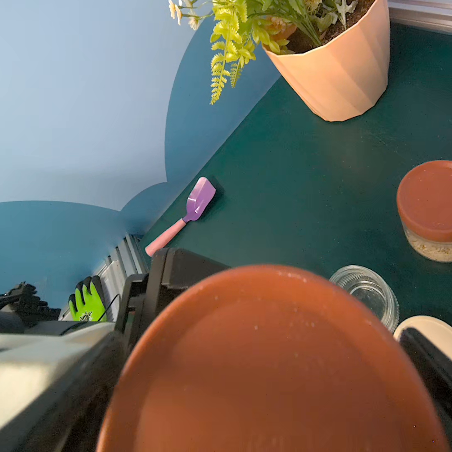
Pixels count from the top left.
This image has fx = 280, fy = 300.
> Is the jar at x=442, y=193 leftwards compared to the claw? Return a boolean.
false
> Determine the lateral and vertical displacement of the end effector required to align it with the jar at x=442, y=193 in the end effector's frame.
right 19.6 cm; down 4.8 cm
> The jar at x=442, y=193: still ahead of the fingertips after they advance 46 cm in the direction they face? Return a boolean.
false
